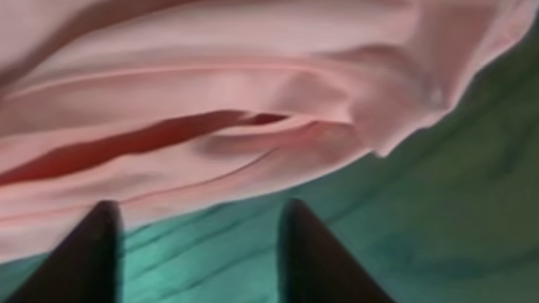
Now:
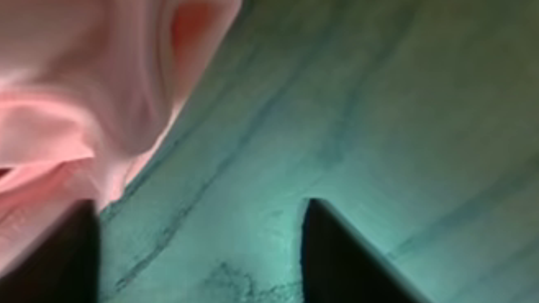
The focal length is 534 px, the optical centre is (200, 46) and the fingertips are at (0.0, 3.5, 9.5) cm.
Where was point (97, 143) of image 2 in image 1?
[361, 113]
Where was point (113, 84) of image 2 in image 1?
[410, 73]
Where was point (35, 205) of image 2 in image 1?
[294, 148]
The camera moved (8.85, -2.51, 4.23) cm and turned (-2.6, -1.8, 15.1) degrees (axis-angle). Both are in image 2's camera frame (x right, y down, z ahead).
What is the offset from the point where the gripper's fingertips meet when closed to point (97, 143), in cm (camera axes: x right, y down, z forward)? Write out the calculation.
Match in image 1: (361, 113)
Lens distortion: small
Corrected for the turn = (361, 113) rotated by (2.6, 1.8, -15.1) degrees = (388, 43)
Disparity in x = 388 - 97 = 291 px
Pixels from centre = 388 - 200 = 188 px
Depth = (focal length · move right - pixels from centre · move ahead) / disparity = (534 · 8.85 - 188 · 4.23) / 291 = (4725.9 - 795.24) / 291 = 3930.66 / 291 = 13.5 cm
Right of the camera = (x - centre x) · depth / focal length = (97 - 200) · 13.5 / 534 = -2.6 cm
Down from the camera = (y - centre y) · depth / focal length = (143 - 46) · 13.5 / 534 = 2.5 cm
From the fingertips = (right, down, depth) - fingertips = (-2.6, 2.5, 13.5) - (0.0, 3.5, 9.5) = (-2.6, -1.0, 4.0) cm
If I closed now, would that point be between the fingertips? no
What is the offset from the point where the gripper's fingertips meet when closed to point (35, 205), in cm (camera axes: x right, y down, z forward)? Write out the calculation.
Match in image 1: (294, 148)
Lens distortion: small
Corrected for the turn = (294, 148) rotated by (2.6, 1.8, -15.1) degrees = (331, 94)
Disparity in x = 331 - 35 = 296 px
Pixels from centre = 331 - 200 = 131 px
Depth = (focal length · move right - pixels from centre · move ahead) / disparity = (534 · 8.85 - 131 · 4.23) / 296 = (4725.9 - 554.13) / 296 = 4171.77 / 296 = 14.1 cm
Right of the camera = (x - centre x) · depth / focal length = (35 - 200) · 14.1 / 534 = -4.4 cm
Down from the camera = (y - centre y) · depth / focal length = (205 - 46) · 14.1 / 534 = 4.2 cm
From the fingertips = (right, down, depth) - fingertips = (-4.4, 4.2, 14.1) - (0.0, 3.5, 9.5) = (-4.4, 0.7, 4.6) cm
If I closed now, would that point be between the fingertips? no
